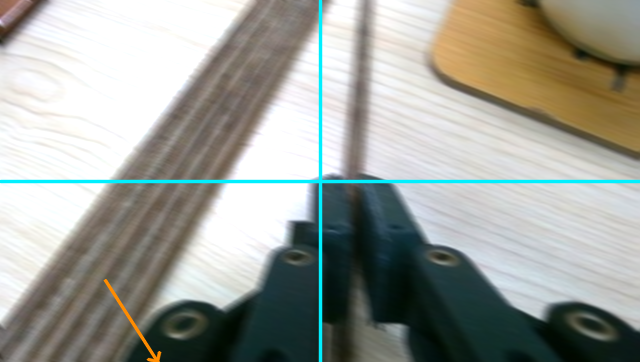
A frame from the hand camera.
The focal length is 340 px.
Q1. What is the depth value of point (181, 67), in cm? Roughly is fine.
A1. 14 cm.

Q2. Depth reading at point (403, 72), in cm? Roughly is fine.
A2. 13 cm.

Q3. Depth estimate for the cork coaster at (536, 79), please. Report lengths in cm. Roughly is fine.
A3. 13 cm.

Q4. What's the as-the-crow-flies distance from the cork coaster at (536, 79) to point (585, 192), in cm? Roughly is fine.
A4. 4 cm.

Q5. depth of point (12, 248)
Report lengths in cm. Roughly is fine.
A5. 11 cm.

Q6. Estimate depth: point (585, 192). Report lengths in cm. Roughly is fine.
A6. 11 cm.

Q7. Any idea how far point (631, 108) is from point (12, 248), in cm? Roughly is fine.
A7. 22 cm.

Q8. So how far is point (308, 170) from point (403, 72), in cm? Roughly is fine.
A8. 6 cm.

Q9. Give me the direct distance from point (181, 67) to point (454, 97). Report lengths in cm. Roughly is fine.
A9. 11 cm.

